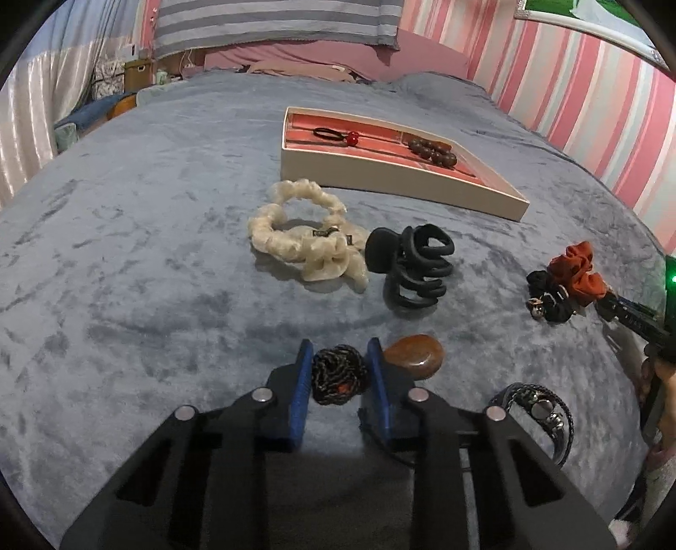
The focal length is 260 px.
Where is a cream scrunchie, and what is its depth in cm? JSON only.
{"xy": [329, 257], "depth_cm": 15.0}
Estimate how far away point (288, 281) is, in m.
0.153
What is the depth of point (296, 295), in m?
0.147
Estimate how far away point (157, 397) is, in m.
0.088
